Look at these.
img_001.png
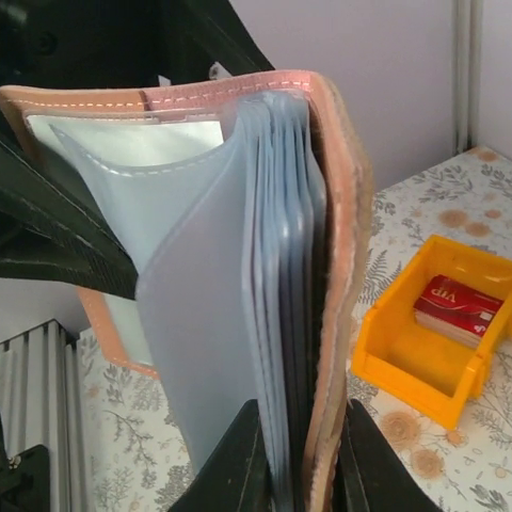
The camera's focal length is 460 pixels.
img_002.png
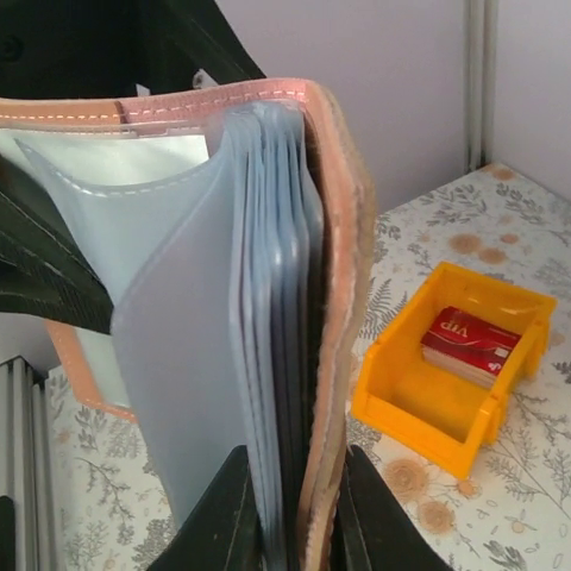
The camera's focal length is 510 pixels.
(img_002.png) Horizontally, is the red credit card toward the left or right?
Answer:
Right.
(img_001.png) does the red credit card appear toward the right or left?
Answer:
Right.
